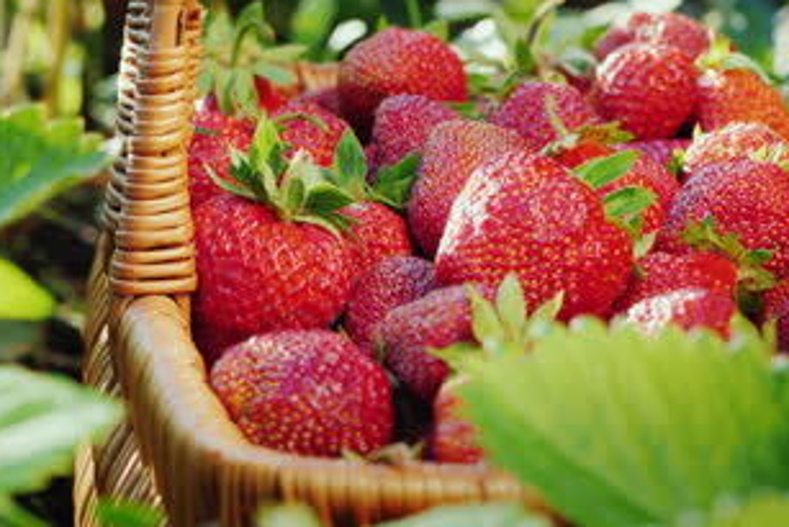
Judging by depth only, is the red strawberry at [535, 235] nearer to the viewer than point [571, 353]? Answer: no
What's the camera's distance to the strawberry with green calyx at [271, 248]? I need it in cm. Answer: roughly 49.0 centimetres
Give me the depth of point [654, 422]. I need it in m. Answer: roughly 0.353 metres
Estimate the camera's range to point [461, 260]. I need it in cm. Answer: roughly 47.5 centimetres
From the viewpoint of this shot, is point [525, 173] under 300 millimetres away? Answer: no
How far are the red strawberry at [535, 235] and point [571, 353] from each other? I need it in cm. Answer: roughly 11.1 centimetres
